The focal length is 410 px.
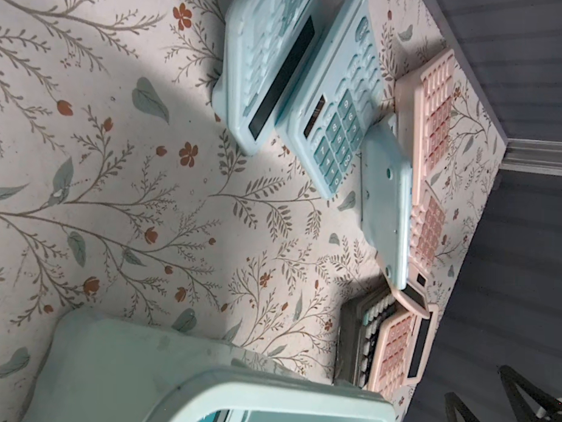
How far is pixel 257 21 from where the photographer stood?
215mm

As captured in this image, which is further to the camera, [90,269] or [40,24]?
[90,269]

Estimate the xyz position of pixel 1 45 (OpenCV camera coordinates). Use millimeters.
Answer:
(-140, -78, 191)

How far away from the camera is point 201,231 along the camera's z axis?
312 millimetres

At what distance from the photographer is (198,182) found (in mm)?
302

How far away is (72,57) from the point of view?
219mm

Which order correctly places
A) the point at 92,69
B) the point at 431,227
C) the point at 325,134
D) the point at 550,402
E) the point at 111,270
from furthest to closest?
the point at 431,227 → the point at 550,402 → the point at 325,134 → the point at 111,270 → the point at 92,69

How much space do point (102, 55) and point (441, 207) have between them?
48.3cm

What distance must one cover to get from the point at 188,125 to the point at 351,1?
0.443 ft

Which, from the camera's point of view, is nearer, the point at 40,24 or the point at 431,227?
the point at 40,24

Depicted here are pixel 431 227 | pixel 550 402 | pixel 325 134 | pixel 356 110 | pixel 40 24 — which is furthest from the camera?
pixel 431 227

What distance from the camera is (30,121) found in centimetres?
20.6

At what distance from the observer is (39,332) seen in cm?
22.5

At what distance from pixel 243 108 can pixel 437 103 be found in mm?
297

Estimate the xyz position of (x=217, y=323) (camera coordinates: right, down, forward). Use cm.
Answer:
(-5.6, 9.2, 34.5)

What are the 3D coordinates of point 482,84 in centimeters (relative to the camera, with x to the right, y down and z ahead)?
(27.6, -16.3, 69.3)

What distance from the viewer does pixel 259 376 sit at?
6.83 inches

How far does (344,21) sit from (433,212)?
32.5 cm

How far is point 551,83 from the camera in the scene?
0.640 metres

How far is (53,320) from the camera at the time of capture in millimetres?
231

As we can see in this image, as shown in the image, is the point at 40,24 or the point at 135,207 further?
the point at 135,207

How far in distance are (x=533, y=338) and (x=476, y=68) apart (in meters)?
0.411

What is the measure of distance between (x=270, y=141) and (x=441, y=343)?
61.8cm
